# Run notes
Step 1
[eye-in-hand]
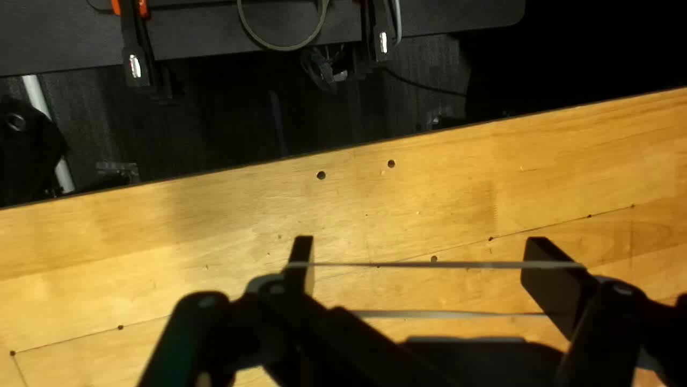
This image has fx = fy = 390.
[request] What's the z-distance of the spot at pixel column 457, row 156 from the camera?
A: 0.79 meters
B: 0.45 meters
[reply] B
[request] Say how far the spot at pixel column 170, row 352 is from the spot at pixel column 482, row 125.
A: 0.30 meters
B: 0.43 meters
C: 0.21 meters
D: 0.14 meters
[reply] B
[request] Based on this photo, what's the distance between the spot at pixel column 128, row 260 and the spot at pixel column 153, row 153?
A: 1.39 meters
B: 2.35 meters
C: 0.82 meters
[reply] C
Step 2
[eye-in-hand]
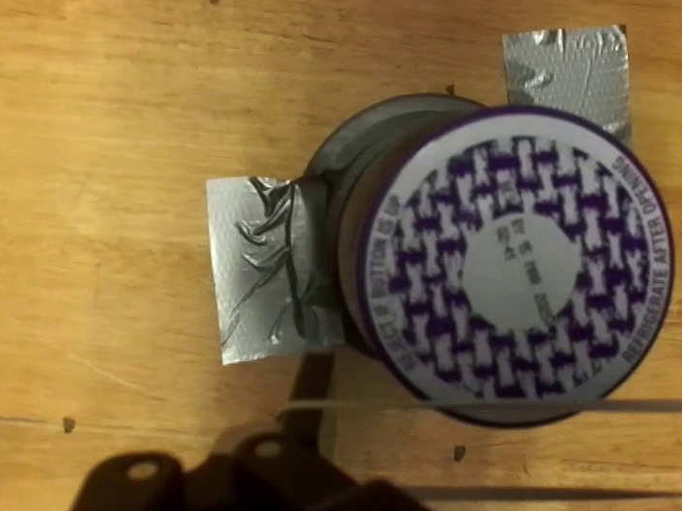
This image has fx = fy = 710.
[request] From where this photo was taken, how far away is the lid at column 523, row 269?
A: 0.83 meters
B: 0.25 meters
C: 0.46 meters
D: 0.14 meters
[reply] D
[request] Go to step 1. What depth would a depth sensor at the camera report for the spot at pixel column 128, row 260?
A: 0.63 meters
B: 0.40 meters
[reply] B
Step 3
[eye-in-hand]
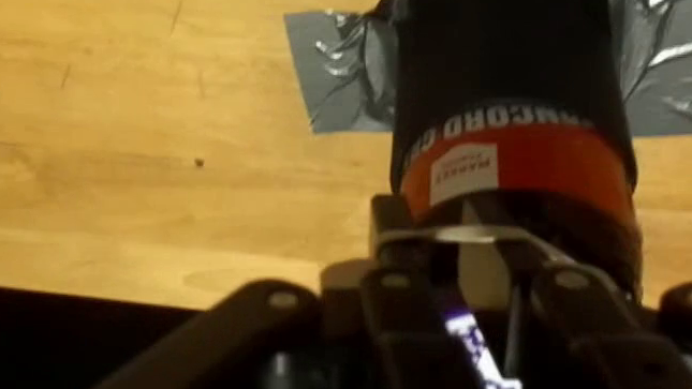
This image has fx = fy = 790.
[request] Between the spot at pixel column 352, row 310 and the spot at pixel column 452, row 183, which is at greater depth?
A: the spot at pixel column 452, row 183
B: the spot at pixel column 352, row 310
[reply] A
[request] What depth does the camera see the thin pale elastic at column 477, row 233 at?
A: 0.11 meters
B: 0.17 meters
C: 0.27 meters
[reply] B
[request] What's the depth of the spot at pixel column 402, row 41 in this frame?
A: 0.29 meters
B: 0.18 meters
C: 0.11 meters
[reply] A
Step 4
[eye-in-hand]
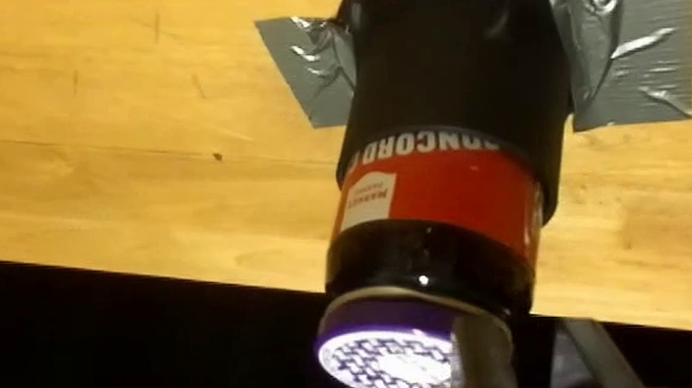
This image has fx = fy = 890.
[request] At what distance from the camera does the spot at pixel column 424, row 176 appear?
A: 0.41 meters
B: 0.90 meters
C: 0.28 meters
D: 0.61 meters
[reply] C
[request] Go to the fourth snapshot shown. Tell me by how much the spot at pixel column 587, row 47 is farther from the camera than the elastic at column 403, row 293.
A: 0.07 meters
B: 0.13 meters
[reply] A
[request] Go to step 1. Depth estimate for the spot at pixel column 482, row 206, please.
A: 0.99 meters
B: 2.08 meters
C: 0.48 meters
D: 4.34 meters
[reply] C
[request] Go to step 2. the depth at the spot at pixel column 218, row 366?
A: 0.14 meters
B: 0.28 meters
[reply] B
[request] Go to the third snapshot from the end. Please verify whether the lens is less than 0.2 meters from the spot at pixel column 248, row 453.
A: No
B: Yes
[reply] B
